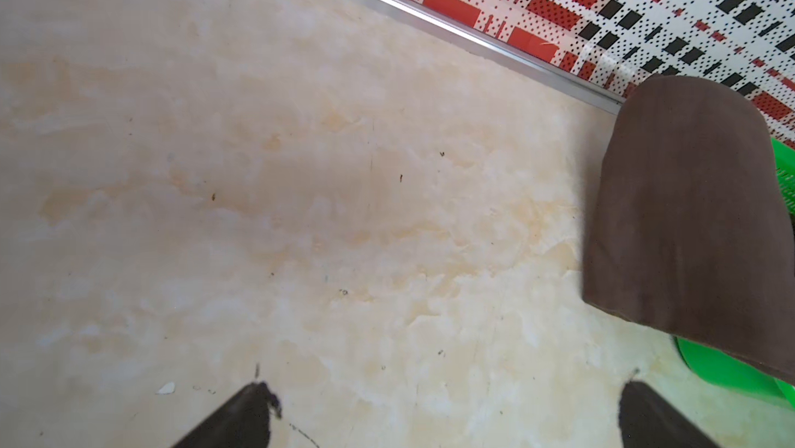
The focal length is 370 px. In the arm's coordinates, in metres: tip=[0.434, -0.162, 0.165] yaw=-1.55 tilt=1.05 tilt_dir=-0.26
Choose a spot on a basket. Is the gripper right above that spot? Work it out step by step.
Basket: pixel (735, 383)
Where the gripper would land: (332, 411)
Gap right in the image ~ 0.336 m
Gap up in the image ~ 0.020 m
Image right, in the arm's axes = (cos(yaw), sin(yaw)) = (cos(-1.55), sin(-1.55)) = (0.021, -1.000)
Image up, in the arm's axes = (-sin(yaw), cos(yaw)) = (1.000, 0.021)
Move = gap right * image right + gap up * image up = 0.336 * (0.021, -1.000) + 0.020 * (1.000, 0.021) = (0.027, -0.336) m
New position = tip + move = (0.434, -0.162) + (0.027, -0.336) = (0.461, -0.498) m
Length of the move = sqrt(0.027**2 + (-0.336)**2) = 0.337 m
Lined up (within 0.02 m)? 0.337 >= 0.02, so no
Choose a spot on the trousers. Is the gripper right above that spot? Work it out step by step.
Trousers: pixel (690, 211)
Where the gripper would land: (332, 411)
Gap right in the image ~ 0.265 m
Gap up in the image ~ 0.140 m
Image right, in the arm's axes = (cos(yaw), sin(yaw)) = (cos(-1.55), sin(-1.55)) = (0.021, -1.000)
Image up, in the arm's axes = (-sin(yaw), cos(yaw)) = (1.000, 0.021)
Move = gap right * image right + gap up * image up = 0.265 * (0.021, -1.000) + 0.140 * (1.000, 0.021) = (0.146, -0.262) m
New position = tip + move = (0.434, -0.162) + (0.146, -0.262) = (0.580, -0.424) m
Length of the move = sqrt(0.146**2 + (-0.262)**2) = 0.300 m
Lined up (within 0.02 m)? 0.300 >= 0.02, so no
